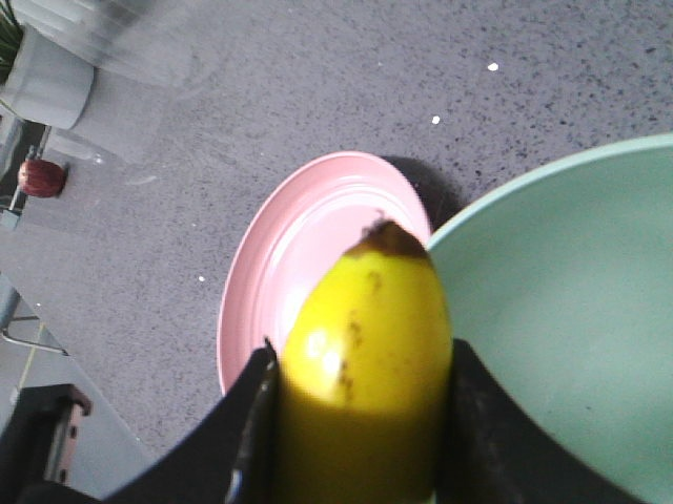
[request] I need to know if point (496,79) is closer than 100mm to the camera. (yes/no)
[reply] no
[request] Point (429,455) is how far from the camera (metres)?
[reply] 0.07m
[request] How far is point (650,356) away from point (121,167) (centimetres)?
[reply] 72cm
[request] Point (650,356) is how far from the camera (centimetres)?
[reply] 19cm
